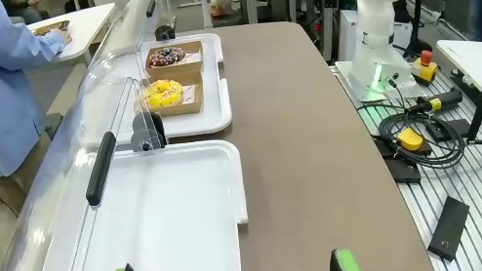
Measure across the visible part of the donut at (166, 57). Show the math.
Actual size: about 8.4 cm
Opposite edges: (150, 57), (183, 57)
Size in pixels = 183 - 150 = 33 px
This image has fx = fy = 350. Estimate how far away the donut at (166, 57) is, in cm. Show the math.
Depth = focal length * actual size / size in pixels = 350 * 8.4 / 33 = 89.1 cm
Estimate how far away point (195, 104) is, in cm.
69.4
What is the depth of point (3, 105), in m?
0.78
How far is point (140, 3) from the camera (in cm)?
76.0
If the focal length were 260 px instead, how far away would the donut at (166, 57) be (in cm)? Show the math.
Depth = focal length * actual size / size in pixels = 260 * 8.4 / 33 = 66.2 cm
